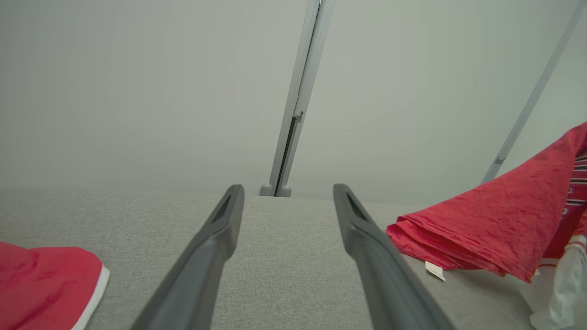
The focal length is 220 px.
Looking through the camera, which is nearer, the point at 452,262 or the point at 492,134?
the point at 452,262

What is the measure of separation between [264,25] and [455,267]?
674 millimetres

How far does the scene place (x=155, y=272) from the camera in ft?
0.74

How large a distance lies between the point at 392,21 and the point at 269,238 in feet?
2.37

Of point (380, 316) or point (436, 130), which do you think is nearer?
point (380, 316)

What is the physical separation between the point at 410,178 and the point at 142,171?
96.5cm

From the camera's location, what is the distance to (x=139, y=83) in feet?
1.79

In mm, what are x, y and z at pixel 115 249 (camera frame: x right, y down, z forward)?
(-199, 83, 240)

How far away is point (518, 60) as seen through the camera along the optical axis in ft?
2.70

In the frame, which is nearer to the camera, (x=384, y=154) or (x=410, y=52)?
(x=410, y=52)

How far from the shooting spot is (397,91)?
2.465ft

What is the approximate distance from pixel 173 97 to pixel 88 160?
28.7 cm

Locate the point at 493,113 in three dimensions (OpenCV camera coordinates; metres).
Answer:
(0.826, -0.253, 0.900)

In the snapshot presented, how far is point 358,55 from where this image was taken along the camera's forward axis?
67.0 centimetres

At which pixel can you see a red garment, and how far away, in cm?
[486, 229], 32.8 cm

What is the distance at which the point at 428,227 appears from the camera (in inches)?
13.97

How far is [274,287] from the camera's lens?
24.2 centimetres

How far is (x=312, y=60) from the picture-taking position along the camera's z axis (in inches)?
25.28
